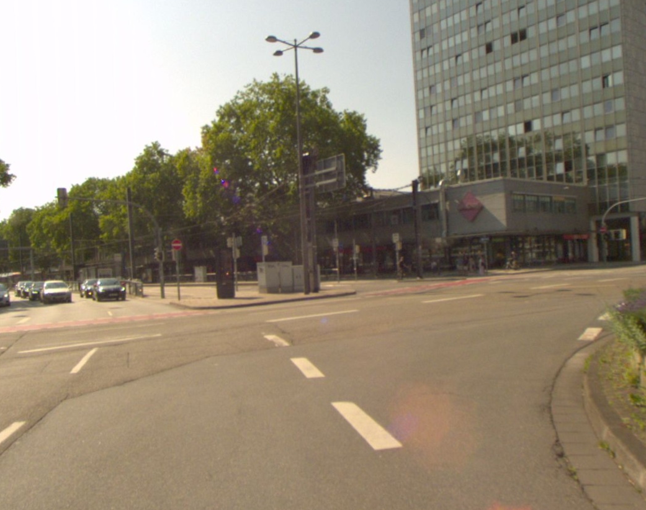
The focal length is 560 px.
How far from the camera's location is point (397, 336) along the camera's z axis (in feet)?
39.3

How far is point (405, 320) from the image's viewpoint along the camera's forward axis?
14.8 meters

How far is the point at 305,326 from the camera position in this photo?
1428 centimetres

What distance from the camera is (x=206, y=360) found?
10.0 m

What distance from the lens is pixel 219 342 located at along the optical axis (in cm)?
1226

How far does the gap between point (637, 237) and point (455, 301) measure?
50.6 meters

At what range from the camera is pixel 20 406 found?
7072 millimetres

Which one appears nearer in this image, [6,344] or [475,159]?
[6,344]

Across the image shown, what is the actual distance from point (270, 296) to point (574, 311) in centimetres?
1571

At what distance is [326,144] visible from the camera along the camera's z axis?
61135 mm

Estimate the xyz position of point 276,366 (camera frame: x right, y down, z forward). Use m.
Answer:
(-0.79, 1.85, 9.24)

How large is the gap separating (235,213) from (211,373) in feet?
194

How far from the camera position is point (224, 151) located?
59.6 metres

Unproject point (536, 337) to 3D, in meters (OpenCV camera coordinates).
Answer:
(4.11, 1.62, 11.19)

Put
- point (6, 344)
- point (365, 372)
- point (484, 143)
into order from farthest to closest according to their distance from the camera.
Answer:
point (484, 143) > point (6, 344) > point (365, 372)

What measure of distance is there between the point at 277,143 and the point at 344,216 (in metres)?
10.1

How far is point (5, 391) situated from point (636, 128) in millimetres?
66615

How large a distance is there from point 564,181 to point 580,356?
56.2m

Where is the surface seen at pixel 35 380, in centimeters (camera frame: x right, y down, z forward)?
(-465, 203, 877)

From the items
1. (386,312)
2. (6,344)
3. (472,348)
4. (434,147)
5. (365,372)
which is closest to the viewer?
(365,372)

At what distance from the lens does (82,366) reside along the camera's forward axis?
9.86 metres

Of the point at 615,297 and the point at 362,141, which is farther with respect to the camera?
the point at 362,141

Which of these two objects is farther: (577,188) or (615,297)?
(577,188)
